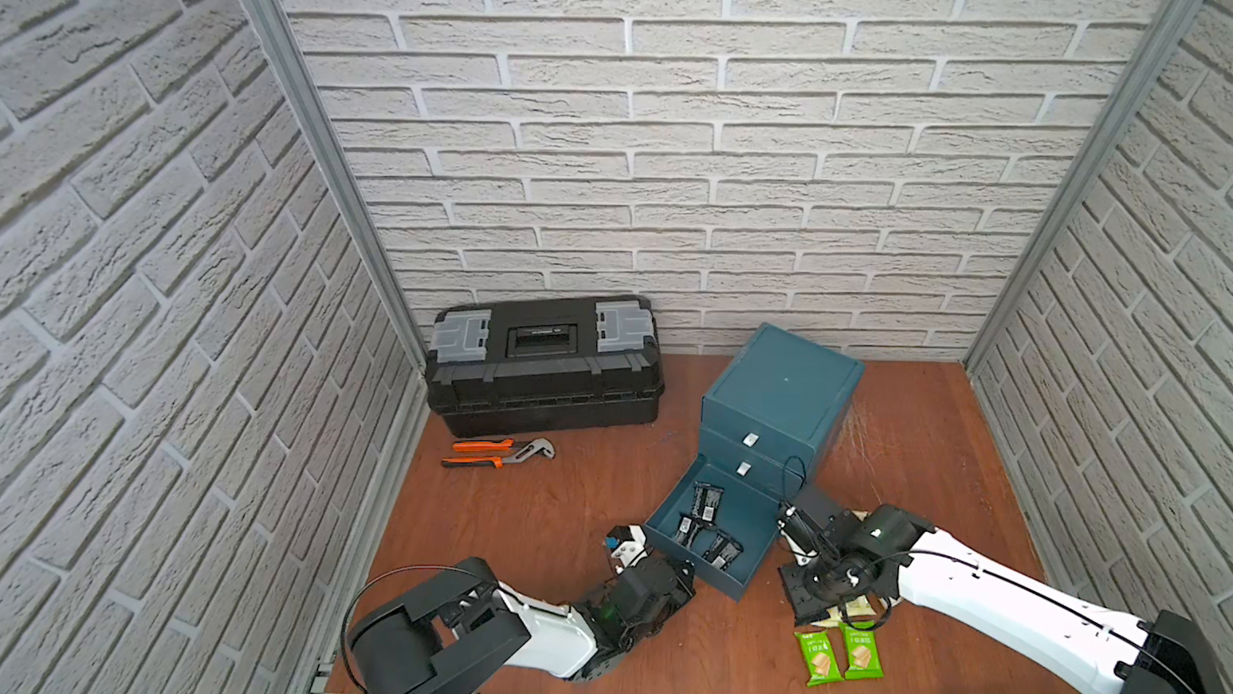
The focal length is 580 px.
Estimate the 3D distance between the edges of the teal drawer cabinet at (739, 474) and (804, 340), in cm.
24.5
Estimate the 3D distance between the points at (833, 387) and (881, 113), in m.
0.42
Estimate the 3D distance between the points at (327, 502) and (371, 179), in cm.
53.7
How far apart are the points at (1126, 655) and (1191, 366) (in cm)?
51.4
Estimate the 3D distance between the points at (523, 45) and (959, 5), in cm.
59.2
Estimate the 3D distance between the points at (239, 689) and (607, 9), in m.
1.02
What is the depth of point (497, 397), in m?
1.01
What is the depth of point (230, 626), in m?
0.73
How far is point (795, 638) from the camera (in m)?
0.86
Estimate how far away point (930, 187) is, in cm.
97.1
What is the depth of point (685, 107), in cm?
87.2
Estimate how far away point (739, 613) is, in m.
0.90
